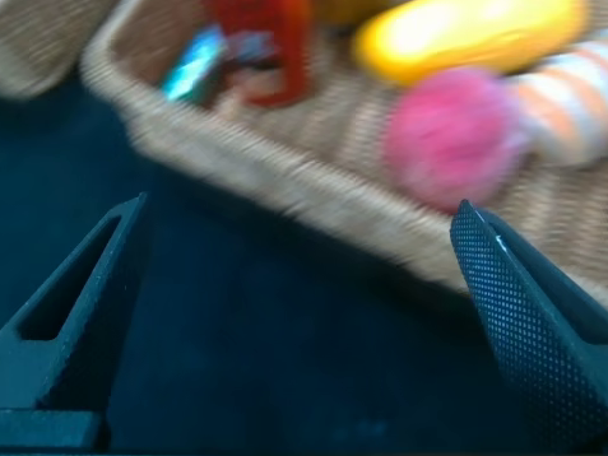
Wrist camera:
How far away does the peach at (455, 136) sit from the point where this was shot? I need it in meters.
0.193 m

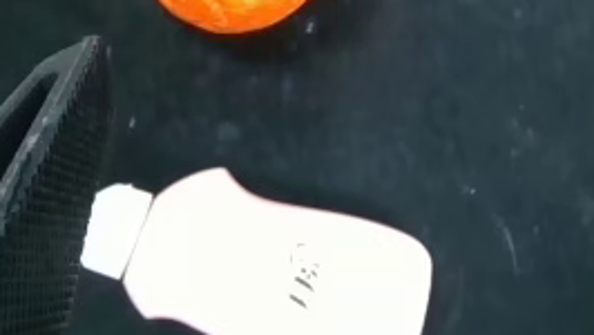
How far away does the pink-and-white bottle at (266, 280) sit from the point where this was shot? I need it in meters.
0.229 m

